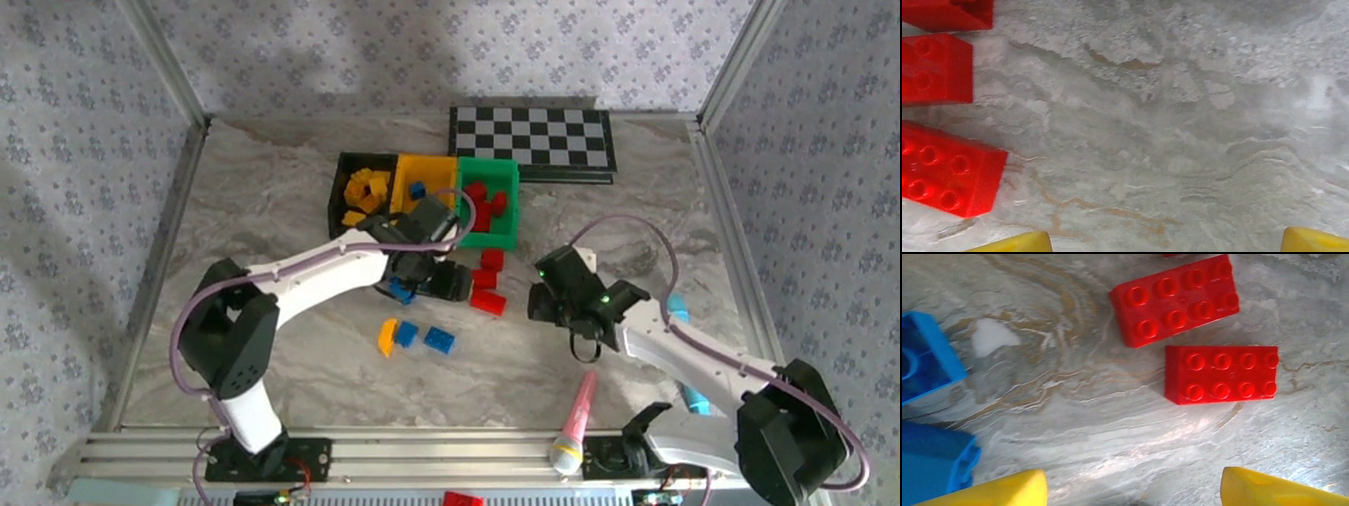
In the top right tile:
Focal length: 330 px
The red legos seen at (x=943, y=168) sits 14.9 centimetres from the camera.
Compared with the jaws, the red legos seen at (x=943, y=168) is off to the left.
